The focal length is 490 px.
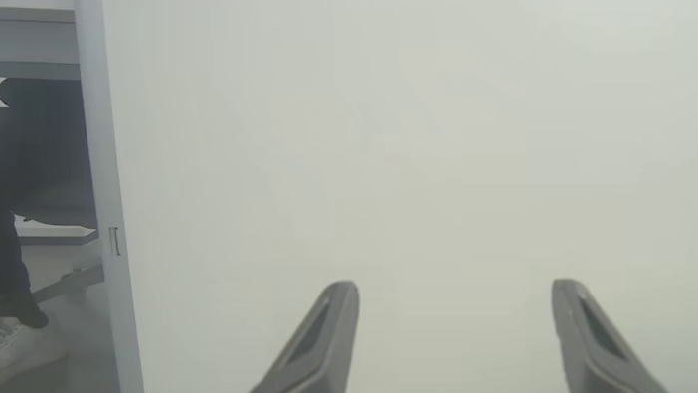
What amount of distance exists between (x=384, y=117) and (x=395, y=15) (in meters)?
0.120

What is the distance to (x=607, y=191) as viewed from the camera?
651mm

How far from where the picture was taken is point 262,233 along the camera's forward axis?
2.151 feet

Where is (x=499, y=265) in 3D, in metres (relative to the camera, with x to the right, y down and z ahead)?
(0.213, 0.097, 0.667)

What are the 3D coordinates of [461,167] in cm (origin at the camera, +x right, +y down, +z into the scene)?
(14.9, -4.0, 64.4)

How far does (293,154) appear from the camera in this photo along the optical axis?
64.0 centimetres

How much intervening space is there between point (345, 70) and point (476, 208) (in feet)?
0.795

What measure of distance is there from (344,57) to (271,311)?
1.113 feet

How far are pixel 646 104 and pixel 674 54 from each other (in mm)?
78

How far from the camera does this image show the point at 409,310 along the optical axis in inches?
26.60

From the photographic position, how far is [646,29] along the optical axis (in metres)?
0.613

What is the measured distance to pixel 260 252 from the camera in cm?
66.0

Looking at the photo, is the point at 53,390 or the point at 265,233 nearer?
the point at 265,233

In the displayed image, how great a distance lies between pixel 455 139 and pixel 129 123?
1.263 feet

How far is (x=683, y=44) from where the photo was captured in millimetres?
616

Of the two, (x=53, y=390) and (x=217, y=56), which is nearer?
(x=217, y=56)

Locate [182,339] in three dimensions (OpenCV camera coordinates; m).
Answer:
(-0.215, 0.190, 0.678)

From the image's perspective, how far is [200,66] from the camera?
0.624 meters

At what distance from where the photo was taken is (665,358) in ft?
2.288

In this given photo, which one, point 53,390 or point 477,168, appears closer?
point 477,168

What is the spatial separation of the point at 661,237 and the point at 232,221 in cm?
61.8
